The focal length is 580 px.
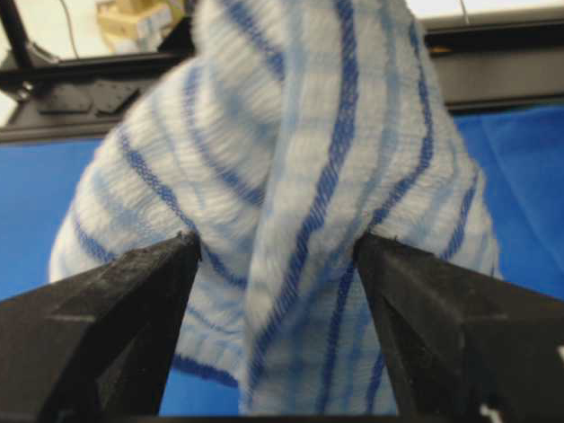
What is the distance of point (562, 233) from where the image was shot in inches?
17.77

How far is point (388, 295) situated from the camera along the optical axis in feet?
0.420

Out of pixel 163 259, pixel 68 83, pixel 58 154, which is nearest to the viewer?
pixel 163 259

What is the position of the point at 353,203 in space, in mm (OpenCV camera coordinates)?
(15, -2, 127)

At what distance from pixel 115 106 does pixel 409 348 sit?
0.601 metres

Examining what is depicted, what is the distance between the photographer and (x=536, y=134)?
0.547m

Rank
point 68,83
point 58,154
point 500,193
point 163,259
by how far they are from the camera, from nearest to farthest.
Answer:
point 163,259 < point 500,193 < point 58,154 < point 68,83

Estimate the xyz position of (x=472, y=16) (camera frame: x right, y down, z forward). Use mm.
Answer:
(247, -253, 760)

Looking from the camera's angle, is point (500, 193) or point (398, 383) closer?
point (398, 383)

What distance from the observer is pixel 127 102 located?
676mm

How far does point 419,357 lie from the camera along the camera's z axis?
0.126 metres

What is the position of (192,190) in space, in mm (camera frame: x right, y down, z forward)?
(-21, -5, 137)

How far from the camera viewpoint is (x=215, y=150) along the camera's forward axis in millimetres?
131

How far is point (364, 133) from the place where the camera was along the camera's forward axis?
0.125 metres

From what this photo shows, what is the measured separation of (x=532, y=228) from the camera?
458 mm

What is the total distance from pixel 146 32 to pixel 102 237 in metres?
2.930

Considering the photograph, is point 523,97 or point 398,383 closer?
point 398,383

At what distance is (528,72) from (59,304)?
67.6 centimetres

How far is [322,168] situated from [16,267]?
41.7 cm

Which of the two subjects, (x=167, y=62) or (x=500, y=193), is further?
(x=167, y=62)

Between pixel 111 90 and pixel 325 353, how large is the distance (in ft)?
2.029

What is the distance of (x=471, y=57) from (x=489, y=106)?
0.143 meters

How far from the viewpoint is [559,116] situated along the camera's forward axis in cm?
56.2
